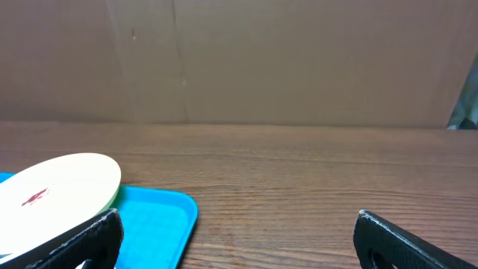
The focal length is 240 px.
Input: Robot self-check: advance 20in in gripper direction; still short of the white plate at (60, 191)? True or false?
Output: False
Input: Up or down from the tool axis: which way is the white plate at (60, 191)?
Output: Down
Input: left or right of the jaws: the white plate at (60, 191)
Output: Left
